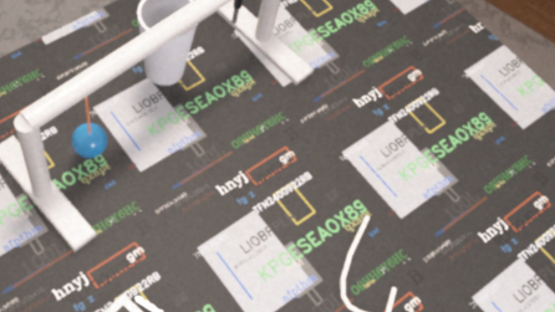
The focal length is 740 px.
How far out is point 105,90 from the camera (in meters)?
0.910

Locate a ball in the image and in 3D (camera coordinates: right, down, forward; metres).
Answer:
[88,141], at (-0.208, -0.016, 0.803)

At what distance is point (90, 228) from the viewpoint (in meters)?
0.812

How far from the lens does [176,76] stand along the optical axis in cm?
86.9

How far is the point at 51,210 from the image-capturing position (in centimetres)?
81.3

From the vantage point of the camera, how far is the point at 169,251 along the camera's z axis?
2.718 ft

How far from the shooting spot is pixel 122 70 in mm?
733

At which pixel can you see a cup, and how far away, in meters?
[173, 51], 0.810 meters

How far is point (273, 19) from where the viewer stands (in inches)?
36.64
